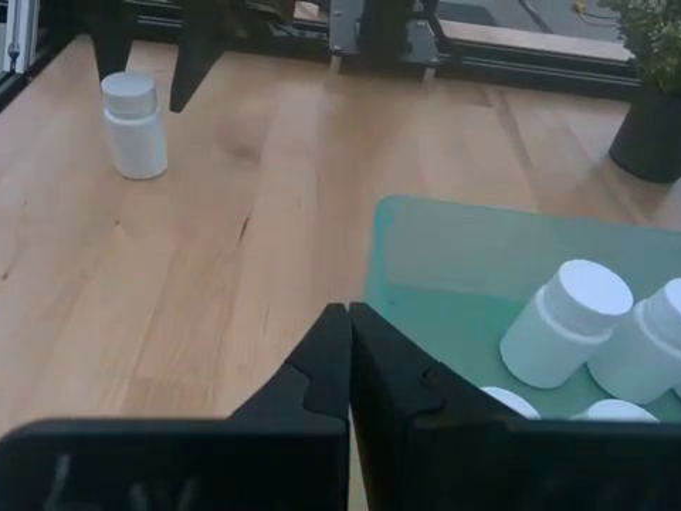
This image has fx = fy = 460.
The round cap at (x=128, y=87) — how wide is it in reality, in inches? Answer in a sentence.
The width of the round cap at (x=128, y=87) is 1.3 inches.

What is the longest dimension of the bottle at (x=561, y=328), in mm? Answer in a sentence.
The actual length of the bottle at (x=561, y=328) is close to 76 millimetres.

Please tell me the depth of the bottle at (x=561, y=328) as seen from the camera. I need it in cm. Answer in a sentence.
Relative to the camera, the bottle at (x=561, y=328) sits at a depth of 23.3 centimetres.

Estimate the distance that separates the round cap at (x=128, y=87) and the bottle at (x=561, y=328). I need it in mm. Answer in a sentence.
Between the round cap at (x=128, y=87) and the bottle at (x=561, y=328), the distance is 301 millimetres.

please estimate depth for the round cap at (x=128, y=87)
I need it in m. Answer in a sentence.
From where the picture was taken, the round cap at (x=128, y=87) is about 0.312 metres away.

